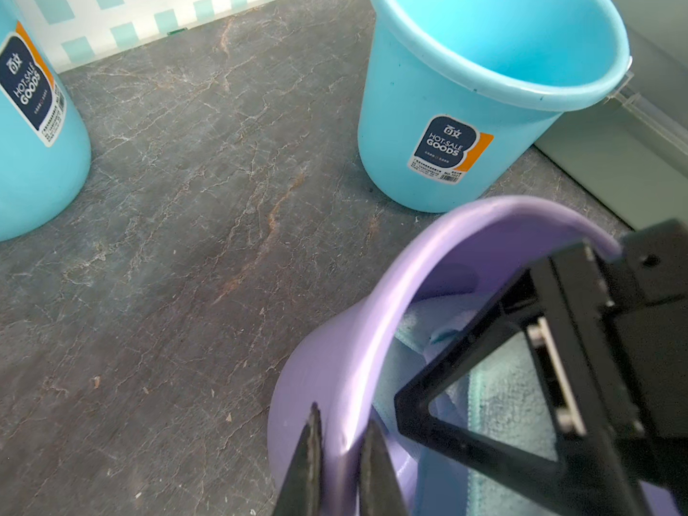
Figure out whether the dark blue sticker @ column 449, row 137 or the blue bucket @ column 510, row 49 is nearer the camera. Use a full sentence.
Between the blue bucket @ column 510, row 49 and the dark blue sticker @ column 449, row 137, the one that comes first in depth is the dark blue sticker.
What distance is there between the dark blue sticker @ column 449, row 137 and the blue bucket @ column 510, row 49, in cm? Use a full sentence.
The direct distance between the dark blue sticker @ column 449, row 137 and the blue bucket @ column 510, row 49 works out to 14.9 cm.
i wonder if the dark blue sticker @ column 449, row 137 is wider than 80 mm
No
